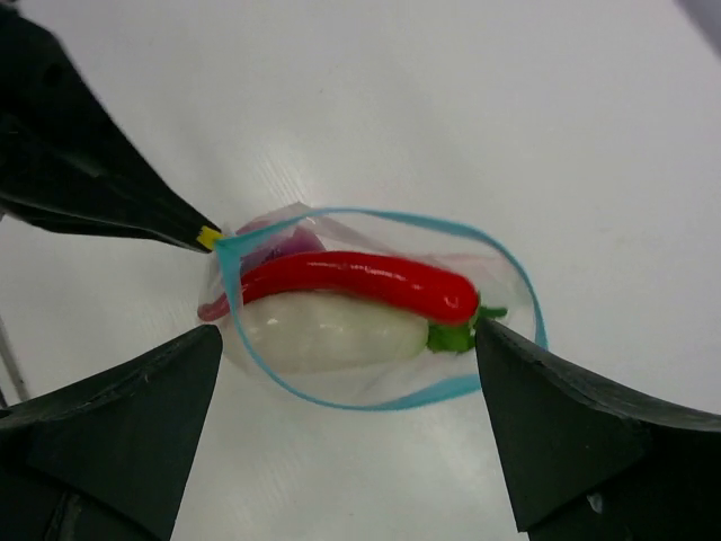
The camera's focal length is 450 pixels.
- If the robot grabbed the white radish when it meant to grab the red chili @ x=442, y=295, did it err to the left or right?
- Left
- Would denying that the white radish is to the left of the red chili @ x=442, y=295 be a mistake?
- Yes
